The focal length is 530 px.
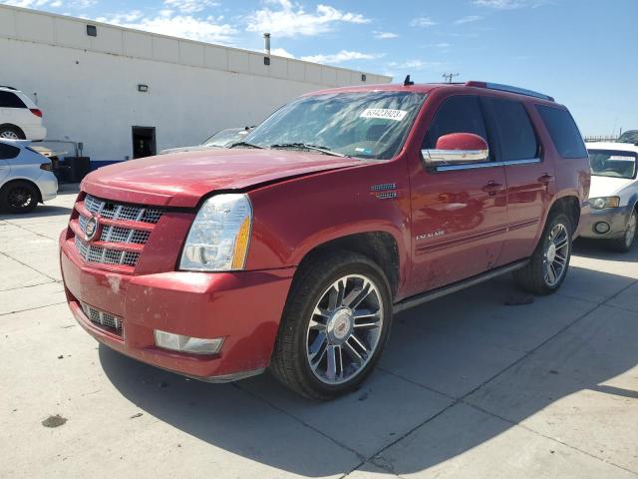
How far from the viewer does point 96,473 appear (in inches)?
95.6

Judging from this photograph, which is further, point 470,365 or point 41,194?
point 41,194

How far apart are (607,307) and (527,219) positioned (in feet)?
4.38

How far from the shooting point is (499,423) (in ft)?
9.66

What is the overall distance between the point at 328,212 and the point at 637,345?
290 centimetres

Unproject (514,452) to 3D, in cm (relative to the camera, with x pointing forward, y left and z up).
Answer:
(267, -98, -106)

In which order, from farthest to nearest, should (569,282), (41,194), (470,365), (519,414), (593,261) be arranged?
(41,194)
(593,261)
(569,282)
(470,365)
(519,414)

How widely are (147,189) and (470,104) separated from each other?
264cm

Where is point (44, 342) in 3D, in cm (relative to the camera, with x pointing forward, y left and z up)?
(385, 198, -74)

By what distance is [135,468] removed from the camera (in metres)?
2.46

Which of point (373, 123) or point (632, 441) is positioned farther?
point (373, 123)

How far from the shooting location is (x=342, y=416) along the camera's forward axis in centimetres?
298

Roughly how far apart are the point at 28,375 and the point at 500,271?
3619mm

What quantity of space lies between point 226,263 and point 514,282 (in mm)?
3950

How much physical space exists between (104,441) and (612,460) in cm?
252

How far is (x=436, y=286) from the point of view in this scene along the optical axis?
12.6 feet

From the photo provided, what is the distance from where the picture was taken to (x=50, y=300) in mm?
4785

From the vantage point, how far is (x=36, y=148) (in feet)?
47.0

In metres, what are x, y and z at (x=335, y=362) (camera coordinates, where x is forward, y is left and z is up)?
(3.19, -0.10, -0.73)

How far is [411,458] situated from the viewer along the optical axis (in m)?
2.61

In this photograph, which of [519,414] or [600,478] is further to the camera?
[519,414]

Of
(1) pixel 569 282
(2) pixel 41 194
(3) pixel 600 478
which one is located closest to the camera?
(3) pixel 600 478

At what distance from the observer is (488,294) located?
215 inches
